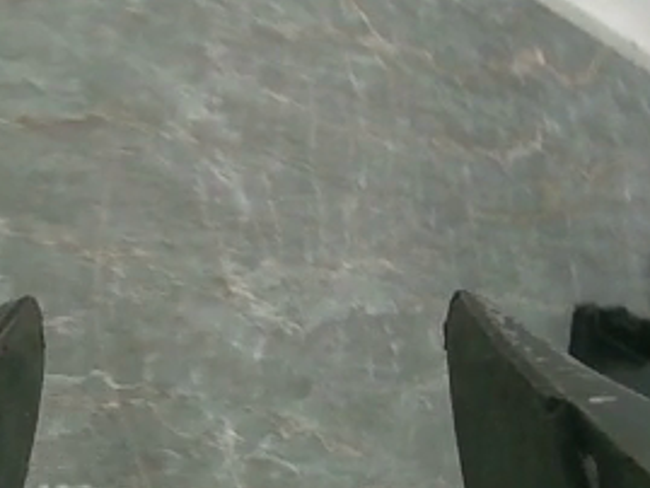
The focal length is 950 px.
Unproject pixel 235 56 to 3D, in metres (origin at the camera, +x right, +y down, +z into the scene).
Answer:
(-0.044, -0.092, 0.460)

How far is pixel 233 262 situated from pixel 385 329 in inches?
3.50

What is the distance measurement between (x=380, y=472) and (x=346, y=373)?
0.156 ft

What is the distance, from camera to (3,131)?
14.87 inches

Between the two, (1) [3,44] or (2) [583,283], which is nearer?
(1) [3,44]

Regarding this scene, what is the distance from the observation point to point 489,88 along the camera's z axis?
569 mm

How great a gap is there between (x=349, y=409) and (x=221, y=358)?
0.233ft

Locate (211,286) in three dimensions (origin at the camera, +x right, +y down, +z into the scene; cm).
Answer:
(-5.1, 1.8, 41.7)

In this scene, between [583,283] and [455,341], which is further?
[583,283]

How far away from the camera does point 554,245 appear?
1.851ft

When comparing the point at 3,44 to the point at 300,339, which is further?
the point at 300,339

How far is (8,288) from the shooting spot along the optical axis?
0.361m

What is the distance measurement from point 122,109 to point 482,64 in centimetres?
24.7

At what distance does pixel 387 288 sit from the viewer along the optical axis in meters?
0.478

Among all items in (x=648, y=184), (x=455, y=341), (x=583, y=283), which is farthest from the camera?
(x=648, y=184)

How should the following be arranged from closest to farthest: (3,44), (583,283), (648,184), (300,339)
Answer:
(3,44), (300,339), (583,283), (648,184)

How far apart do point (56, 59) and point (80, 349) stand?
0.415 ft

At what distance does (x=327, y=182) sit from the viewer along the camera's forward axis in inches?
18.65

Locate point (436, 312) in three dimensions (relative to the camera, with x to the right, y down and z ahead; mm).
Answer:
(56, 35, 493)

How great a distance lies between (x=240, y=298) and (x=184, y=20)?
0.450 feet

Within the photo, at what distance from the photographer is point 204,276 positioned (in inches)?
16.38

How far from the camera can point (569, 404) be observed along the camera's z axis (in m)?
0.101

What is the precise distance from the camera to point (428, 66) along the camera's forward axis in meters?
0.543
